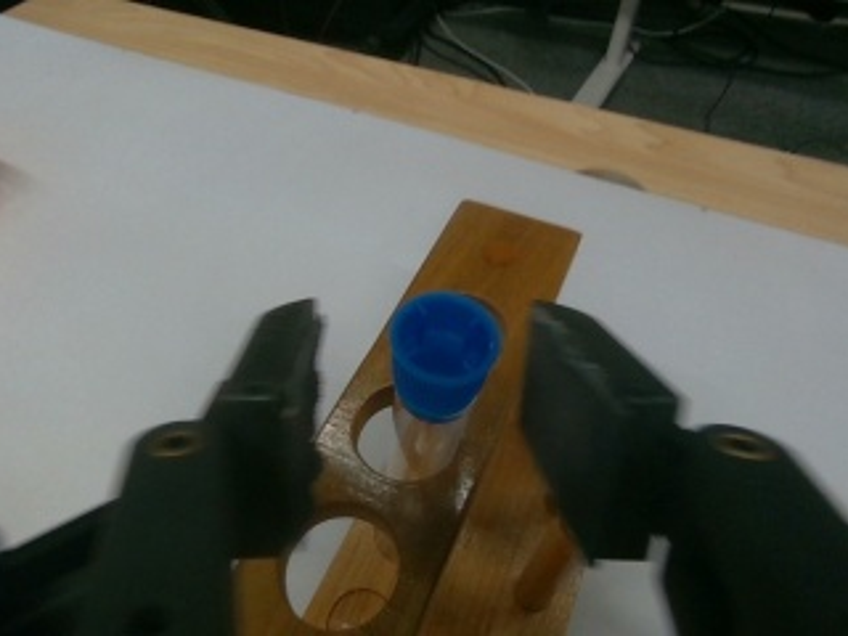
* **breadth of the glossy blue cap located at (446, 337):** 1.5 cm
